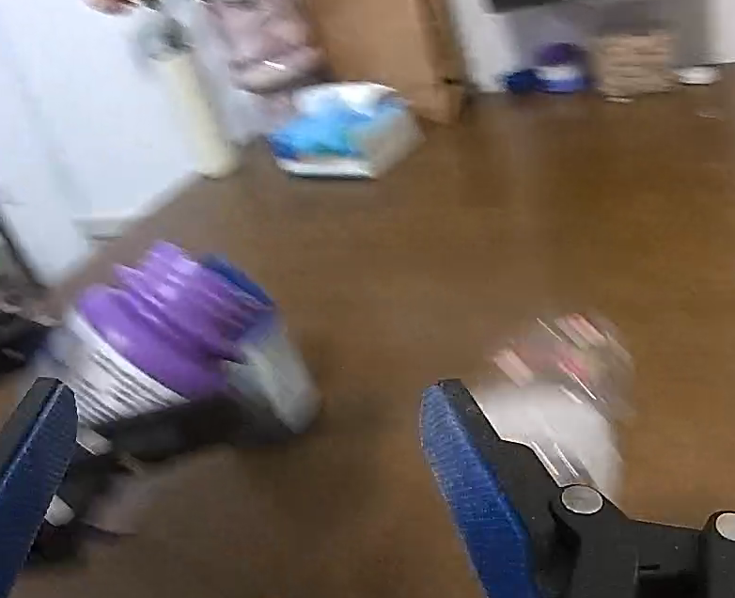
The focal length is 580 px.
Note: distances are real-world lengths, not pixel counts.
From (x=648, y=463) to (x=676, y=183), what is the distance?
0.26 meters

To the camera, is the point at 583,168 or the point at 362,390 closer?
the point at 362,390

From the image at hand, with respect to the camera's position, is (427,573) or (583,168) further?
(583,168)

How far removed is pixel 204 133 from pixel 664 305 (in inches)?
26.23

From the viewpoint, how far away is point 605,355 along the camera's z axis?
22.0cm

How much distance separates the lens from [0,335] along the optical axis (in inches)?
7.38

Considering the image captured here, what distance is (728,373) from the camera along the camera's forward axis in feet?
0.83

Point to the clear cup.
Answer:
(558, 399)

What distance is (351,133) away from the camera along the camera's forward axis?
59.2cm

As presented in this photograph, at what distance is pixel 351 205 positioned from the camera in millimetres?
566

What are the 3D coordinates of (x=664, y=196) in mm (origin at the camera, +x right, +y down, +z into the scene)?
(233, -69, 398)

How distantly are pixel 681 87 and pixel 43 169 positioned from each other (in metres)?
1.52

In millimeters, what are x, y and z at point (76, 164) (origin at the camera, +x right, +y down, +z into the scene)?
(-730, -336, 1297)

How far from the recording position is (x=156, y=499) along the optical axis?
0.996ft

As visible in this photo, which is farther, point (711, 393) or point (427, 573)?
point (711, 393)

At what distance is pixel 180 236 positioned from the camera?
2.108 ft

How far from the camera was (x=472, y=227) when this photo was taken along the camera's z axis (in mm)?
457

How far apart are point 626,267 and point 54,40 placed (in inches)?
48.95
